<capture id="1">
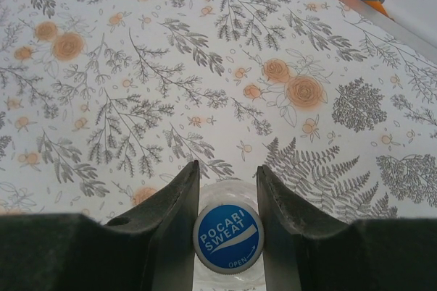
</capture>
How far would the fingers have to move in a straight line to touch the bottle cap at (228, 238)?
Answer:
4.6 centimetres
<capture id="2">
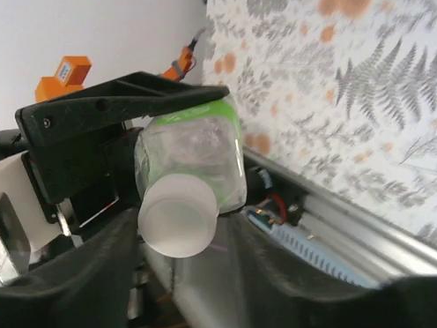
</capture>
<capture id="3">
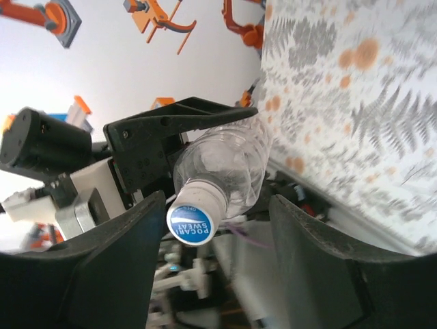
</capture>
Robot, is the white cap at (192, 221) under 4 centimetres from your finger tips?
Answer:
yes
